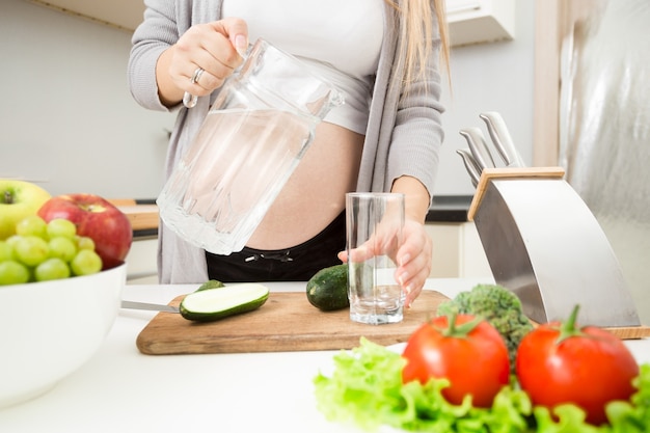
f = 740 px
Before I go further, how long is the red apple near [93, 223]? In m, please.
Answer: 0.077 m
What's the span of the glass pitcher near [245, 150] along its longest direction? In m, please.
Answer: 0.232 m
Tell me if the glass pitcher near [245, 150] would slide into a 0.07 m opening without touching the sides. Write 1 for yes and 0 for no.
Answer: 0
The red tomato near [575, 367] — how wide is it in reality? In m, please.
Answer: 0.076 m
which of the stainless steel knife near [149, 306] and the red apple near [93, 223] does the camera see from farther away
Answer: the stainless steel knife
